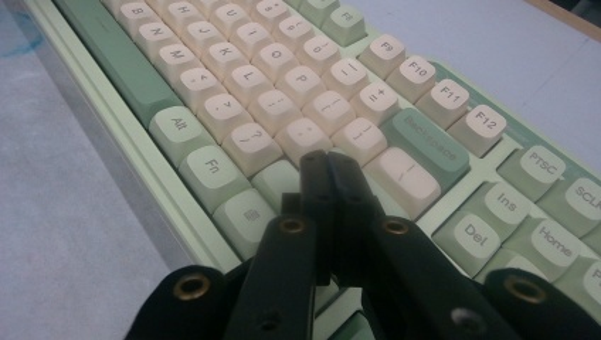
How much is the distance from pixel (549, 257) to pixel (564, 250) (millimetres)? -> About 6 mm.
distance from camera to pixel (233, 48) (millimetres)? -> About 143 mm.
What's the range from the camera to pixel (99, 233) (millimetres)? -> About 117 mm.
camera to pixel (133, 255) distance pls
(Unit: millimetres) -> About 115 mm.
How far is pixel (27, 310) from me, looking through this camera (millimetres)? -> About 101 mm.
